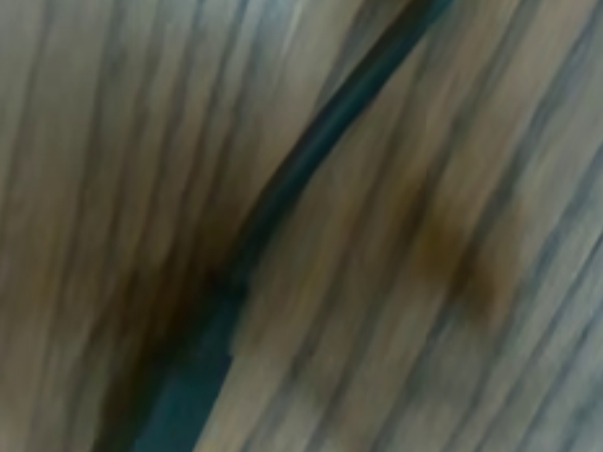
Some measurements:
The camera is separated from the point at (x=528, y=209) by 12cm.
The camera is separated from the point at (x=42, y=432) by 14cm.
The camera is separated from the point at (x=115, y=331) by 13cm.
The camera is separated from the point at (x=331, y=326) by 12cm.
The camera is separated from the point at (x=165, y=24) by 11cm.
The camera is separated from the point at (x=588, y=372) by 12cm.
